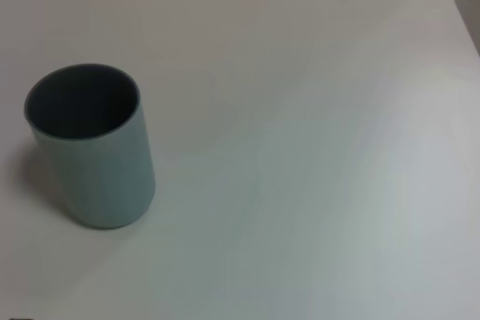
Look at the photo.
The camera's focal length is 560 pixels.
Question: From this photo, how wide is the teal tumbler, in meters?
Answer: approximately 0.062m

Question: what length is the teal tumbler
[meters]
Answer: approximately 0.109m

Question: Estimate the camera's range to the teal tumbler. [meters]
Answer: approximately 0.313m

